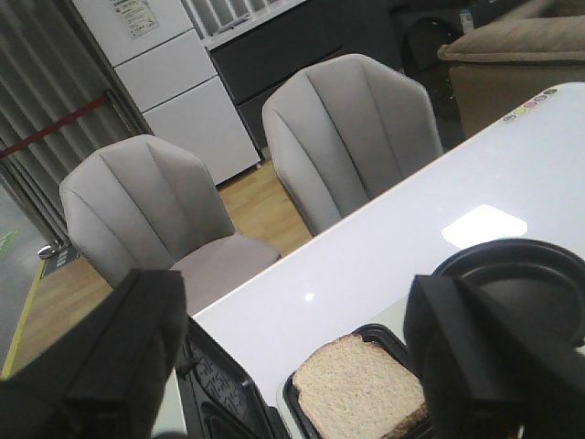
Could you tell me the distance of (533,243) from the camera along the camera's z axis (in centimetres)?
49.7

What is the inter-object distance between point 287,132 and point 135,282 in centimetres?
116.5

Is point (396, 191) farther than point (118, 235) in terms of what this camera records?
No

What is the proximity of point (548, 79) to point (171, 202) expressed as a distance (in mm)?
1285

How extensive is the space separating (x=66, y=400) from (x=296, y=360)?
565 mm

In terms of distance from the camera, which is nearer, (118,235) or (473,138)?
(473,138)

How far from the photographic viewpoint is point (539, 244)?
49.2cm

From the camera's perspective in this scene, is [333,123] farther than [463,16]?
No

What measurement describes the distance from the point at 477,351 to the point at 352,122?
125.9cm

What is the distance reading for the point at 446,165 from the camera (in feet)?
2.818

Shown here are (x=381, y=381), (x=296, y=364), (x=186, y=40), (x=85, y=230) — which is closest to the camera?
(x=381, y=381)

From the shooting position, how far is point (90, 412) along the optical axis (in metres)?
0.069

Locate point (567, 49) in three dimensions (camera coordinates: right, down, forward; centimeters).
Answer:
(79.1, -43.1, 130.4)

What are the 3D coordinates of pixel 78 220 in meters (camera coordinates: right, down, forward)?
(-0.669, 0.067, 1.403)

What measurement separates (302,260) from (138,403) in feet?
2.360

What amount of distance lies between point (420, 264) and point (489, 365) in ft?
1.986

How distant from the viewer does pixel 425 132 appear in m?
1.256

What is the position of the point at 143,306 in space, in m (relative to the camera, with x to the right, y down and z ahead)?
(-0.031, 0.022, 0.094)

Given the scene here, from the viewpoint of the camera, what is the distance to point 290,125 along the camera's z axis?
126.0 cm

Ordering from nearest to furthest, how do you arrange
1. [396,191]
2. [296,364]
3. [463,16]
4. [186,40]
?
[296,364] → [396,191] → [463,16] → [186,40]

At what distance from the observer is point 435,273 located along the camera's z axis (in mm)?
520

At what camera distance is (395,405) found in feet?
1.344

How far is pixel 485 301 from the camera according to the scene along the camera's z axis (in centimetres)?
9.2
